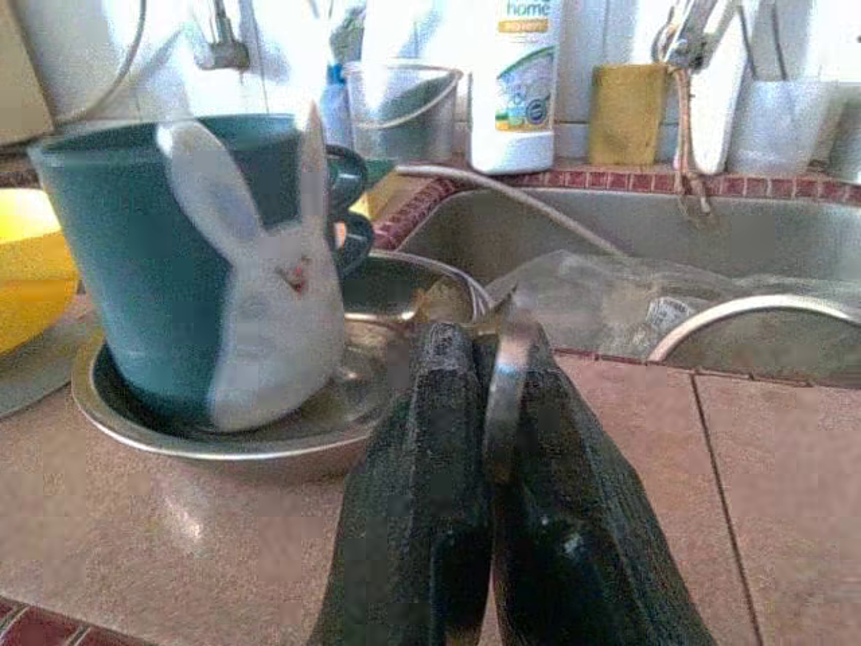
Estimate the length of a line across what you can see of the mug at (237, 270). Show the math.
True size ≈ 9.7 cm
Endpoints: (89, 292), (367, 251)
Size in the image = sqrt((367 - 89)^2 + (292 - 251)^2) = 281 px
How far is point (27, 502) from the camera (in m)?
0.164
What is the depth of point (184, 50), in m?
0.641
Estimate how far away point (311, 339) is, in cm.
17.6
